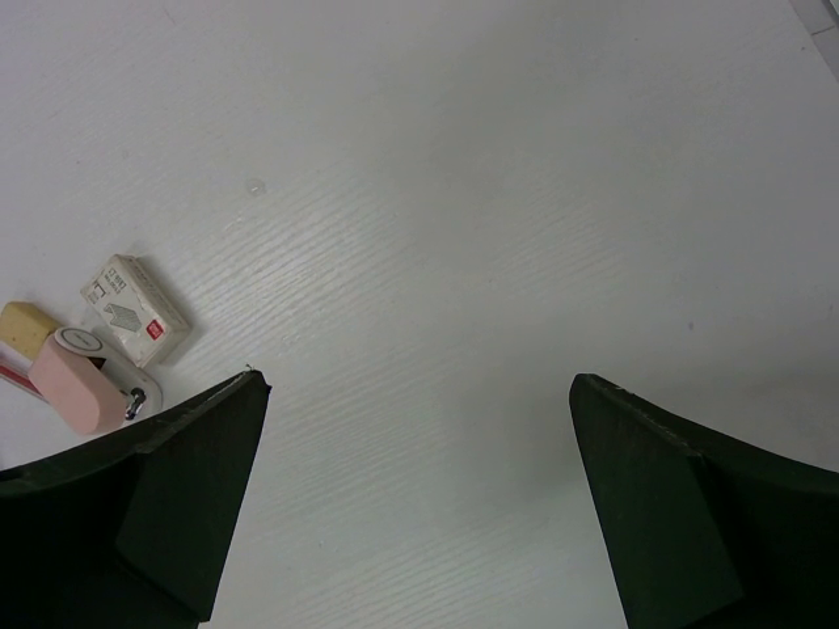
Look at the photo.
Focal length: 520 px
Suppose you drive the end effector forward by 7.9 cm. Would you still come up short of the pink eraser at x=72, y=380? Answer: No.
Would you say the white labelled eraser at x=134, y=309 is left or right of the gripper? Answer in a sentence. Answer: To reach the white labelled eraser at x=134, y=309, the hand has to go left.
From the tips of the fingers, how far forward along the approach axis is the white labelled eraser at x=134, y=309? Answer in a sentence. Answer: Counting only the direction the gripper points, the white labelled eraser at x=134, y=309 is ahead of the jaw tips by 9.2 cm.
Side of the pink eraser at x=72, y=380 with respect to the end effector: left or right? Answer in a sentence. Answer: From the hand's current position, the pink eraser at x=72, y=380 is to the left.
